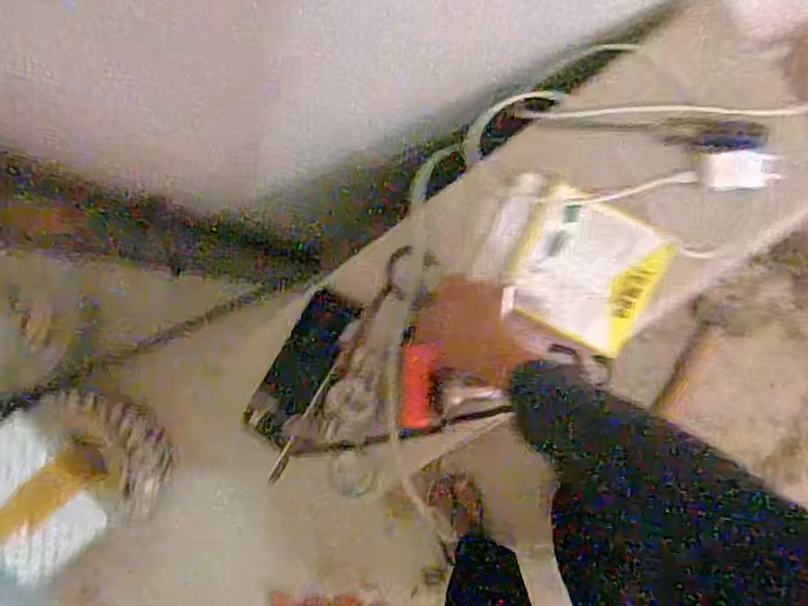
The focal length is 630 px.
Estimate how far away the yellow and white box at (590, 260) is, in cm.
64.2
